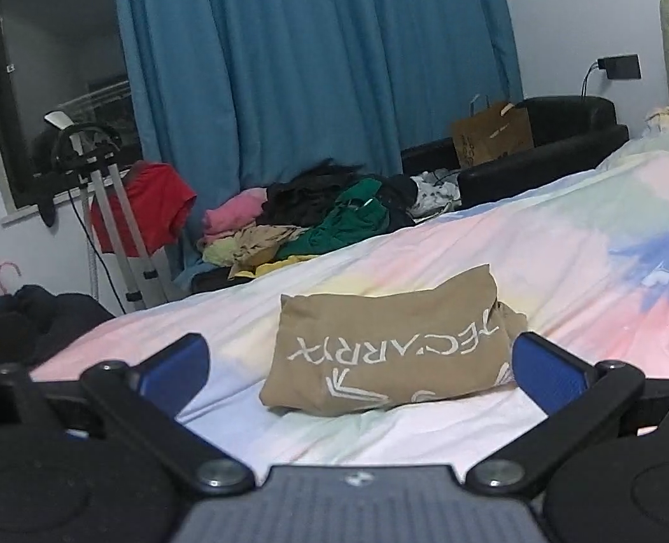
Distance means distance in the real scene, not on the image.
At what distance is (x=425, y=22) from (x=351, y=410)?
71.69 inches

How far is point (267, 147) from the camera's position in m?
1.798

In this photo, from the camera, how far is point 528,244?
2.394 feet

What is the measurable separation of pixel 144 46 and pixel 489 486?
1.919 m

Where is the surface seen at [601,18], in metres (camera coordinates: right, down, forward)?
(0.973, -0.907, 1.343)

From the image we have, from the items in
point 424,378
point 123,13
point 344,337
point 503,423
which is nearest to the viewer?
point 503,423

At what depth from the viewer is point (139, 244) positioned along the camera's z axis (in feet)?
4.909

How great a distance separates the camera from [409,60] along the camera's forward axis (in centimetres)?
184.7

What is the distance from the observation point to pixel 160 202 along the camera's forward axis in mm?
1456

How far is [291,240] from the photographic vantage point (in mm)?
1540

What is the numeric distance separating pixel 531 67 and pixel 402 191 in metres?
0.990

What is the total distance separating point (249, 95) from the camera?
1.721 m

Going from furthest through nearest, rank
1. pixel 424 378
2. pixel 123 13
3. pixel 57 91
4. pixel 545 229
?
1. pixel 57 91
2. pixel 123 13
3. pixel 545 229
4. pixel 424 378

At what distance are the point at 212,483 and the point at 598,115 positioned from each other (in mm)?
1795

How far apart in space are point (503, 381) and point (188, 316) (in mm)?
565

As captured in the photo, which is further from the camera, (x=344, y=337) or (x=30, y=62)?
(x=30, y=62)

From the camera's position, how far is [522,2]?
1.731m

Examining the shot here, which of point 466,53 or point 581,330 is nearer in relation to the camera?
point 581,330

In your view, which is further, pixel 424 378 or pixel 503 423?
pixel 424 378

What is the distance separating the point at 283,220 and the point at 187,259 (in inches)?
16.61

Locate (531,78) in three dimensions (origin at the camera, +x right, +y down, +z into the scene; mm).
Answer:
(905, -876, 1907)

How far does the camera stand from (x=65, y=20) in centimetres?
162.6

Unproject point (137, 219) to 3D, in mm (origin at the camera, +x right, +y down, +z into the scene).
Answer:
(-648, -159, 1456)
